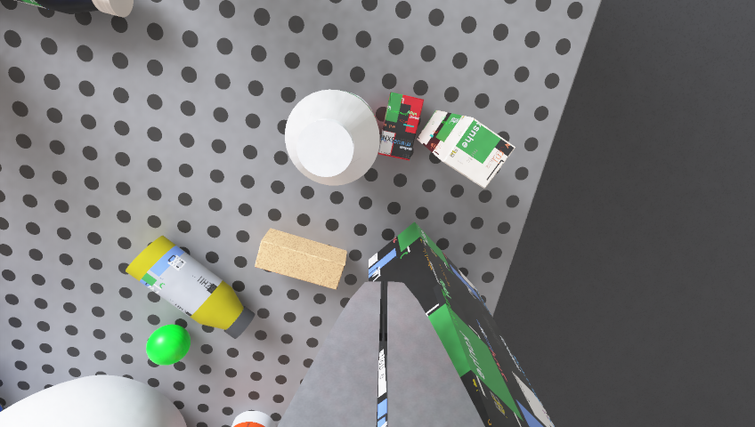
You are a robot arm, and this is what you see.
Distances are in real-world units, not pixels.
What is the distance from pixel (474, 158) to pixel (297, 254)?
0.19 meters

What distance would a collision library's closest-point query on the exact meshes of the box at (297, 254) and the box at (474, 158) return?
0.13 meters

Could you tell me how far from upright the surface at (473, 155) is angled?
90°

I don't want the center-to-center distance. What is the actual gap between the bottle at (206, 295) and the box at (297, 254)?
0.04 meters

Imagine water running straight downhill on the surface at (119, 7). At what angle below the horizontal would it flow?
90°

